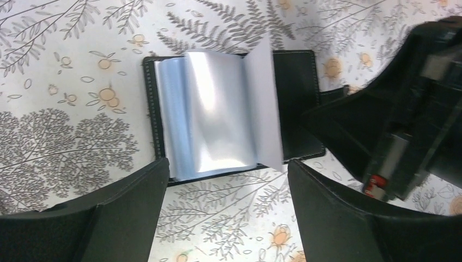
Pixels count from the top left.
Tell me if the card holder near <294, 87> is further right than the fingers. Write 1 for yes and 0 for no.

1

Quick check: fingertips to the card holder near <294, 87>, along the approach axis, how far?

Around 9.5 centimeters to go.

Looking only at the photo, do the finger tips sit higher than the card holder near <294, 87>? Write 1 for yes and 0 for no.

0.

